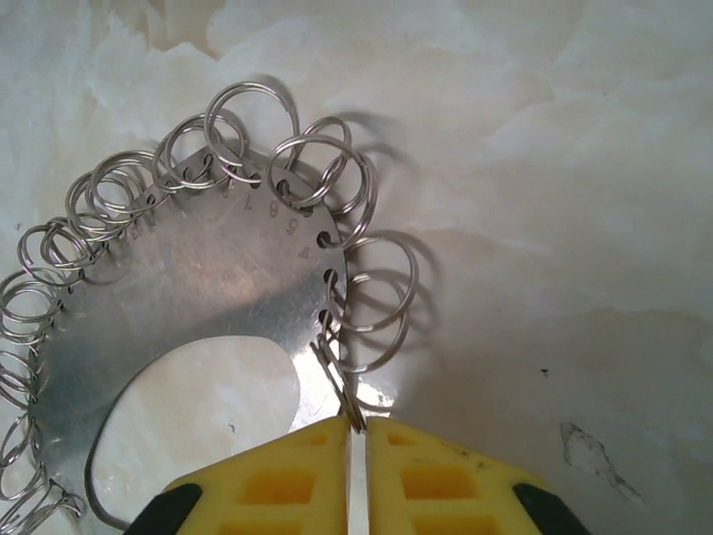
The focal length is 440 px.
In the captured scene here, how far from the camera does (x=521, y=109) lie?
8.5 cm

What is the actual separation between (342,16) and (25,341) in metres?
0.18

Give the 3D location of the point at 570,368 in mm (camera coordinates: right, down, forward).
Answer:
(40, 18, 81)

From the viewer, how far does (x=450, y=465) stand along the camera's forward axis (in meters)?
0.07

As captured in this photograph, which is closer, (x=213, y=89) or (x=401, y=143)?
(x=401, y=143)

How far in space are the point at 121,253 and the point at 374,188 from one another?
0.328 feet

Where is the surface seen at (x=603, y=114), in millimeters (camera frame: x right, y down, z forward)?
(44, -28, 78)

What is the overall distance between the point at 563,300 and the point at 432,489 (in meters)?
0.04

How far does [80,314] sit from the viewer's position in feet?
0.54

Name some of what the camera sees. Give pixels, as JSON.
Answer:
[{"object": "keyring", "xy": [212, 323]}]

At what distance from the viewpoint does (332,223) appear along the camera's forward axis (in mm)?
107

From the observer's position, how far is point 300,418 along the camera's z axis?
11.2cm

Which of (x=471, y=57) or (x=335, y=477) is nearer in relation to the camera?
(x=335, y=477)

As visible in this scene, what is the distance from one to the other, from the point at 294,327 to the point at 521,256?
5.8 centimetres

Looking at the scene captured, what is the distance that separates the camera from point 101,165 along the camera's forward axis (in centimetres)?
14.4

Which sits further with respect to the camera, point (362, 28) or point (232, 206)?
point (232, 206)

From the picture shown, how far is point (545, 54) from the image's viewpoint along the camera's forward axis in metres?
0.08

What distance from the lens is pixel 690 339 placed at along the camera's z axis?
0.07 meters
